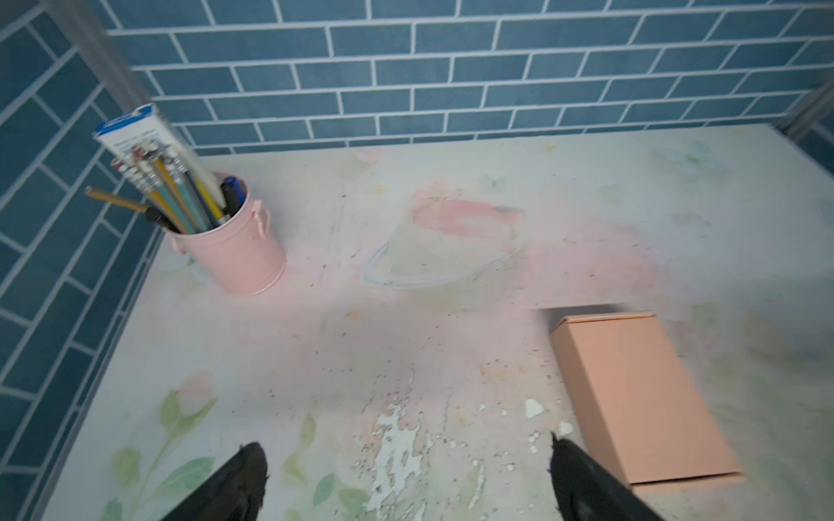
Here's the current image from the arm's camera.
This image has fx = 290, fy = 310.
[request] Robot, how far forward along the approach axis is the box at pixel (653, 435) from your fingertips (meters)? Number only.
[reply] 0.116
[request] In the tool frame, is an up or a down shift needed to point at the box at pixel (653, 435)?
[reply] down
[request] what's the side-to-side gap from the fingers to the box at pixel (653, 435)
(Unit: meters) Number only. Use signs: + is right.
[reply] +0.226
